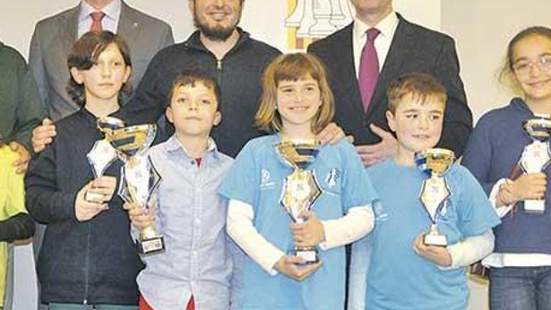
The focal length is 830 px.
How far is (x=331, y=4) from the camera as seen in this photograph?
4577mm

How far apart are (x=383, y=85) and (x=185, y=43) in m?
0.92

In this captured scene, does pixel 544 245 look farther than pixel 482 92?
No

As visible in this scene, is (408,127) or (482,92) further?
(482,92)

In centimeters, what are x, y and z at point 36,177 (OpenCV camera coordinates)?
(-95, 9, 326)

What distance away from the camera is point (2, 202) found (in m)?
3.43

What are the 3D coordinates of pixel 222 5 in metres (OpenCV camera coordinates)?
(-0.24, -0.67, 3.70)

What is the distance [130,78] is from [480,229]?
1.77 m

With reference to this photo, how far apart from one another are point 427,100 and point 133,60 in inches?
61.1

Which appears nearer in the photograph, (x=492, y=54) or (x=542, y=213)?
(x=542, y=213)

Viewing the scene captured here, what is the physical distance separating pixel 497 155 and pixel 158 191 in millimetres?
1402

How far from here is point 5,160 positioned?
3463mm

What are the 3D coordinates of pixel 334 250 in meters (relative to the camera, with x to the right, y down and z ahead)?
(0.22, 0.36, 3.12)

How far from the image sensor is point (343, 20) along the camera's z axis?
15.1 feet

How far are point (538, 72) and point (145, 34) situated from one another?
1888mm

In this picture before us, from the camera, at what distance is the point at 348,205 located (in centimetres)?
314

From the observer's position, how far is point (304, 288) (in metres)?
3.02

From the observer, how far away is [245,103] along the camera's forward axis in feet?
12.0

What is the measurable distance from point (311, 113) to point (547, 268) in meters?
1.12

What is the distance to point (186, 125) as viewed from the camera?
318 cm

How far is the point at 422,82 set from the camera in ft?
10.7
